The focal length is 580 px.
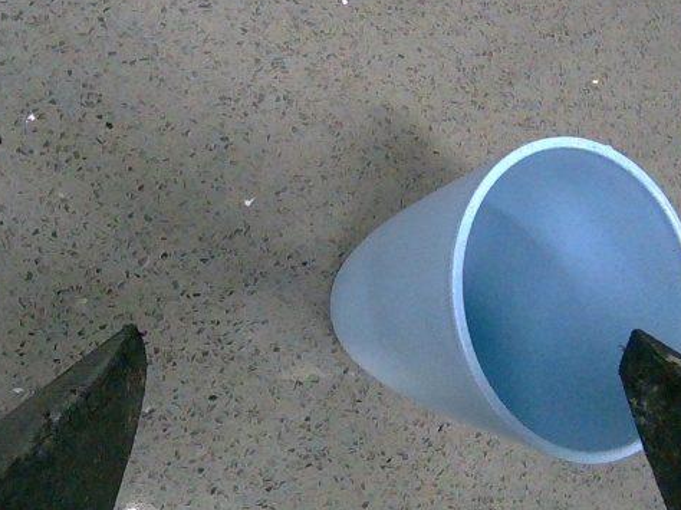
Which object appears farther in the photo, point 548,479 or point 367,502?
point 548,479

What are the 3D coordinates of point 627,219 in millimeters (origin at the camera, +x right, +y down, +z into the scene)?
(79, -10, 159)

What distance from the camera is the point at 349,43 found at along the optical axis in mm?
242

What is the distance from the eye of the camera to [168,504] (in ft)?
0.626

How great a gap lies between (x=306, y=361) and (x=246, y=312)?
0.030m

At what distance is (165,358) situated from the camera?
0.196 meters

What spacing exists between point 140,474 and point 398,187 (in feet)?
0.479

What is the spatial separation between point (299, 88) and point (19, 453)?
187 mm

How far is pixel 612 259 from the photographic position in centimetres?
16.9

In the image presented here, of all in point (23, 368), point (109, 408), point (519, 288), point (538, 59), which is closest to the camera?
point (109, 408)

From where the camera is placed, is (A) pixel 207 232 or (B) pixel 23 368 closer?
(B) pixel 23 368

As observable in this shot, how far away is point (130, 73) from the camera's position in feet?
0.667

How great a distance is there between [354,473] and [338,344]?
0.049 meters

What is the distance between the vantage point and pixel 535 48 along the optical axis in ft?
0.940

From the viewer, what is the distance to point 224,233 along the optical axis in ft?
0.687

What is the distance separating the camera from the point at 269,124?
0.729 feet

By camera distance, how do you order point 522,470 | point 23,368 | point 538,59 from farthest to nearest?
point 538,59 → point 522,470 → point 23,368

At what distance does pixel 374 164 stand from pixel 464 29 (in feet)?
0.288

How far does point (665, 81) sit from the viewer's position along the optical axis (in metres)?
0.326

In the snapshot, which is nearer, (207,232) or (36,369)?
(36,369)

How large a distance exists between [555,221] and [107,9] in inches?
6.78

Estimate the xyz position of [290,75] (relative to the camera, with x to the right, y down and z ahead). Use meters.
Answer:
(-0.020, -0.072, 0.229)

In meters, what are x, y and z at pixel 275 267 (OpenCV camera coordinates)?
(-0.025, 0.005, 0.215)
